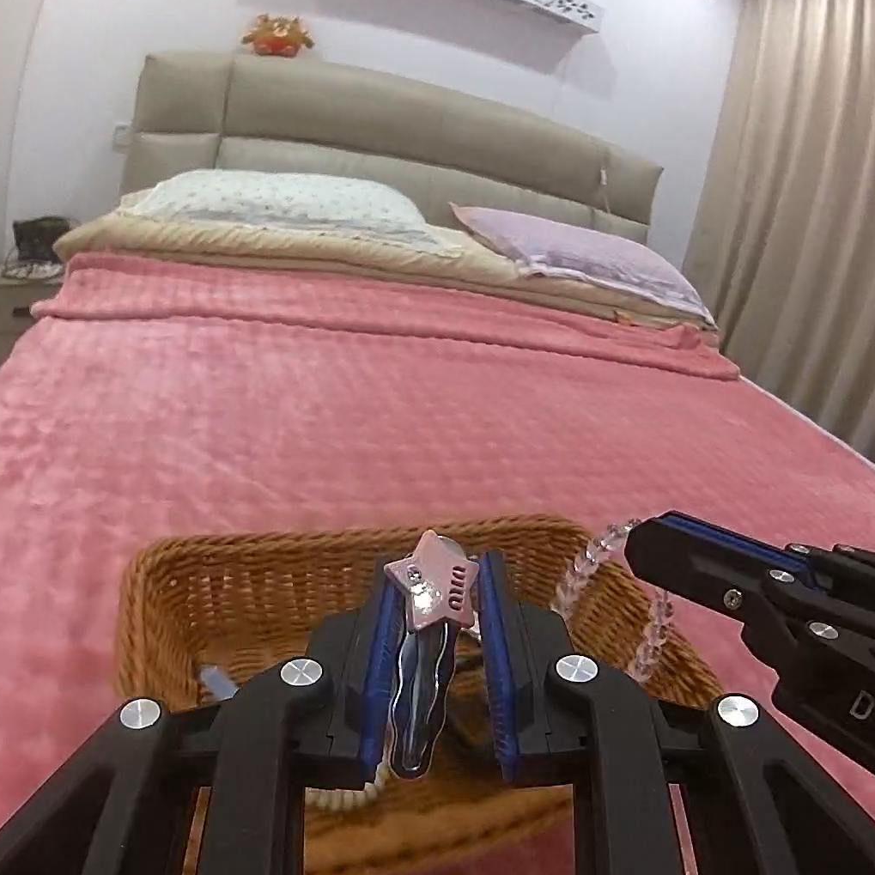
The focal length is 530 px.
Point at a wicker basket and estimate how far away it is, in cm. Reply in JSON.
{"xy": [237, 603], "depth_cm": 27.2}
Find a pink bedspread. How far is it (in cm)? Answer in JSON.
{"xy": [271, 422], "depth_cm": 52.8}
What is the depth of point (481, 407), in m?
0.68
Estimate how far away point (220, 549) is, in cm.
26.4
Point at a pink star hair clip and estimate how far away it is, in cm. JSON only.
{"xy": [432, 590], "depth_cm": 11.0}
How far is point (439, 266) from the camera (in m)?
1.11
